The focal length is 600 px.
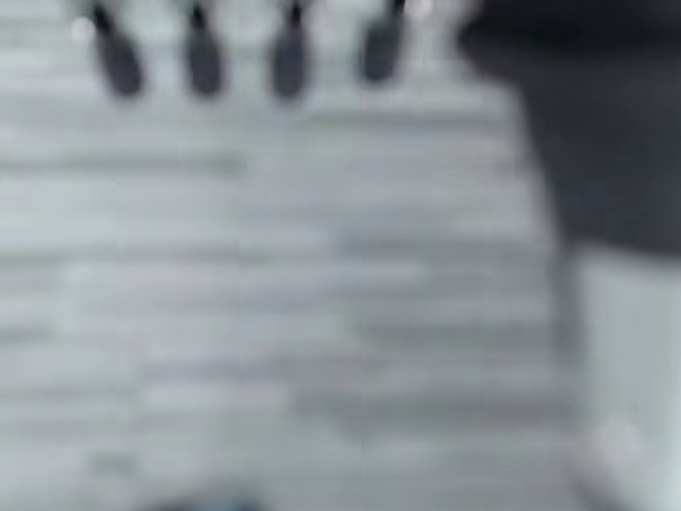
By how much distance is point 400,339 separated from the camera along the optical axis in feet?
1.879

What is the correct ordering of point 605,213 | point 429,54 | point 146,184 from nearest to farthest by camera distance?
point 605,213 → point 146,184 → point 429,54

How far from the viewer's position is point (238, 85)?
26.47 inches

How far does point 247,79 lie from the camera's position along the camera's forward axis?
0.678 meters

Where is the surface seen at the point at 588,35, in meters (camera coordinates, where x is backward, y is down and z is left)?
(-0.105, -0.034, -0.038)

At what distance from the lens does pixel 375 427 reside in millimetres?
531

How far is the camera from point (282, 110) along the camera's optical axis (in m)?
0.669

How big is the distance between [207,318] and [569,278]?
436mm

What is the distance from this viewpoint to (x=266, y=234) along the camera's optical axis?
23.25 inches

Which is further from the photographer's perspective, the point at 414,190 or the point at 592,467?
the point at 414,190

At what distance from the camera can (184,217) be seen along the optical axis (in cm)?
57.9

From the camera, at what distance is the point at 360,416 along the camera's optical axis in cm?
53.2

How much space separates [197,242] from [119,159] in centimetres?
12.2

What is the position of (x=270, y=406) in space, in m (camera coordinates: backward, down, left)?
(-0.515, 0.134, 0.061)

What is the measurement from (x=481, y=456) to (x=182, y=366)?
0.277 metres

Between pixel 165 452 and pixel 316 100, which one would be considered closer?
pixel 165 452

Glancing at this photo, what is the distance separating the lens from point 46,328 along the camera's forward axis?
49.9 centimetres

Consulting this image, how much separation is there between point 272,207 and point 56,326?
0.238 metres

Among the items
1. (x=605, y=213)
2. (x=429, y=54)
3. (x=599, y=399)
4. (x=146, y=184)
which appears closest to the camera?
(x=605, y=213)

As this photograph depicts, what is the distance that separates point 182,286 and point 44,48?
32.1cm

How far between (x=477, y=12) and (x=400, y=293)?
49.9 cm

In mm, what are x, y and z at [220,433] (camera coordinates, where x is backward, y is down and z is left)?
(-496, 154, 102)

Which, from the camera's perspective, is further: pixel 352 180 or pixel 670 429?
pixel 352 180
